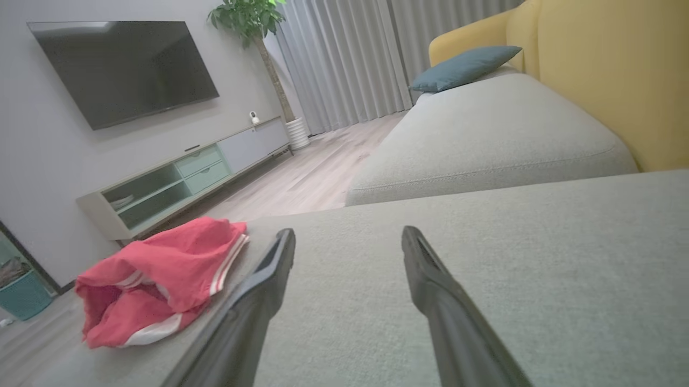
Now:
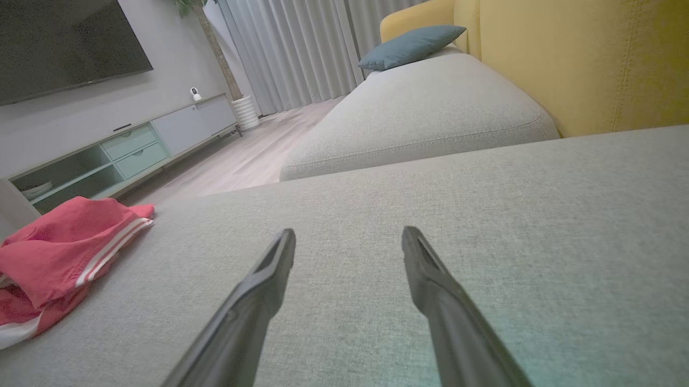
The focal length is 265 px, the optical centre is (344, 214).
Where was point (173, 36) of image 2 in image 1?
[236, 66]
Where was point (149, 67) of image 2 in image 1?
[216, 95]
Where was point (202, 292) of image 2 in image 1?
[321, 305]
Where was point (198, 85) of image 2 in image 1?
[256, 109]
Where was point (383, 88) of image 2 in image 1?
[441, 112]
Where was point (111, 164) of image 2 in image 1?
[182, 181]
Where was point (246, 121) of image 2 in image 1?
[298, 141]
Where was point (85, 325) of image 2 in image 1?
hidden
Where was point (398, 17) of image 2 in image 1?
[447, 38]
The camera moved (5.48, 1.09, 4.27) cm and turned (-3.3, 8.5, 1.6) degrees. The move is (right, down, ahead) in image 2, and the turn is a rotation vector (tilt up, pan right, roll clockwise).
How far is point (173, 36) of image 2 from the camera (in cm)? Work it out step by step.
In image 1: (236, 66)
Lens distortion: small
Corrected for the turn = (236, 66) rotated by (3.3, -8.5, -1.6) degrees = (177, 36)
Parallax in x = 177 − 173 = 4 px, too small to triangulate
Depth by eye ≈ 269.9 cm
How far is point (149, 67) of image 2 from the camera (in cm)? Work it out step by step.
In image 1: (216, 95)
Lens distortion: small
Corrected for the turn = (216, 95) rotated by (3.3, -8.5, -1.6) degrees = (154, 69)
Parallax in x = 154 − 149 = 5 px, too small to triangulate
Depth by eye ≈ 239.0 cm
